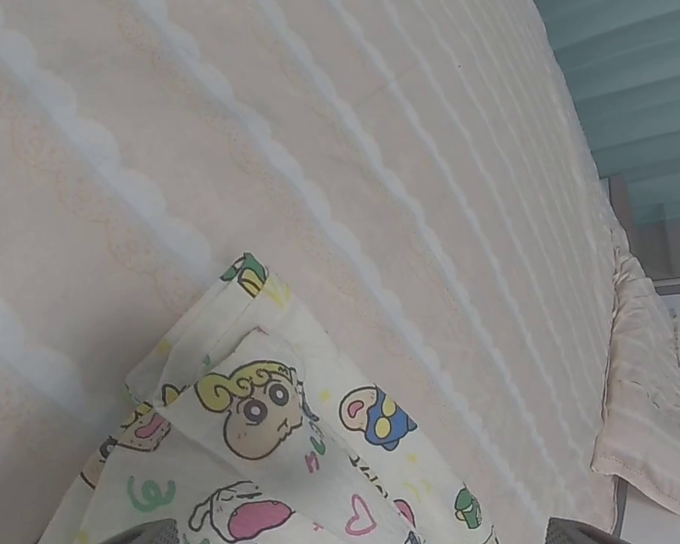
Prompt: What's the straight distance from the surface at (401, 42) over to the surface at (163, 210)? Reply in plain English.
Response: The vector from the surface at (401, 42) to the surface at (163, 210) has a length of 288 mm.

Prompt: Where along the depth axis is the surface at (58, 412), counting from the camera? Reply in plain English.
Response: The surface at (58, 412) has a depth from the camera of 121 mm.

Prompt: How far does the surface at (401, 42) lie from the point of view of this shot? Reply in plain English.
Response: From the lens, the surface at (401, 42) is about 343 mm away.

